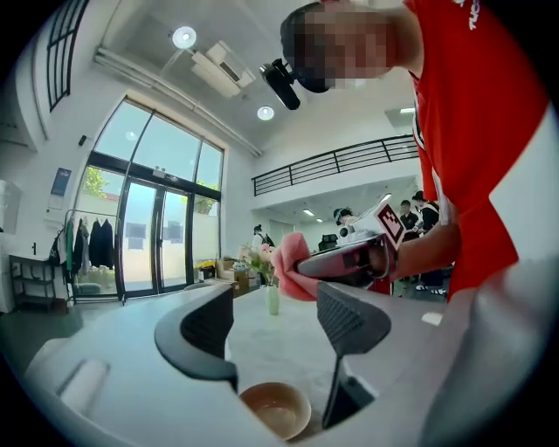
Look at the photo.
<question>For the cloth at pixel <293, 264> and the spot at <358, 142>, whose distance to the camera is larger? Use a full sentence.</question>
<answer>In this photo, of the cloth at pixel <293, 264> and the spot at <358, 142>, the more distant one is the spot at <358, 142>.</answer>
<question>The spot at <270, 267> — depth? A rough figure will do. Tell me briefly.</question>
<answer>The spot at <270, 267> is at a depth of 0.6 meters.</answer>
<question>Estimate how far from the lens the spot at <287, 157> is. A rough figure will do. Use a full sentence.</question>
<answer>The z-distance from the camera to the spot at <287, 157> is 4.6 meters.</answer>
<question>Distance of the spot at <216, 152> from the lens? A rough figure will do. Use a full sentence.</question>
<answer>Relative to the camera, the spot at <216, 152> sits at a depth of 4.1 meters.</answer>
